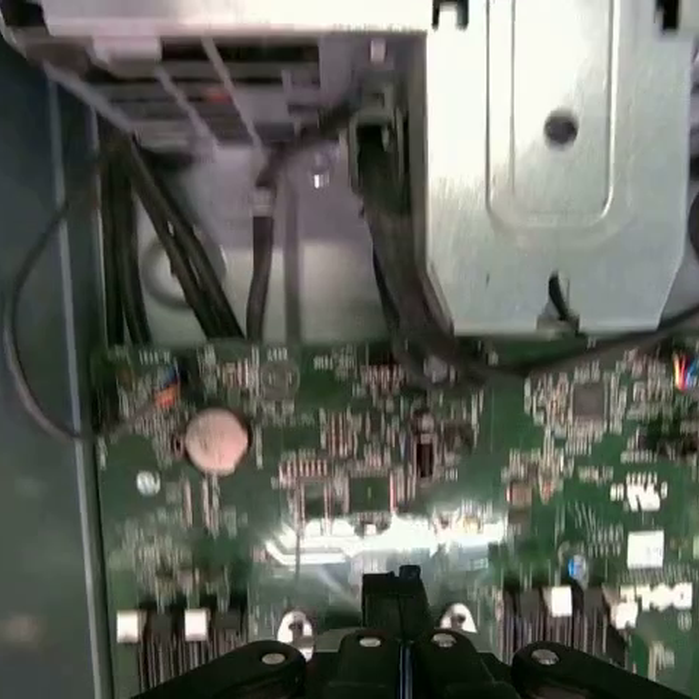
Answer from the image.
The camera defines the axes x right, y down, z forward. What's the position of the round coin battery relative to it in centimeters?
(-4.5, 2.6, 18.2)
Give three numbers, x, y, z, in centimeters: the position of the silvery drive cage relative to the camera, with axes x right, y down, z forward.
(3.4, -3.5, 10.2)
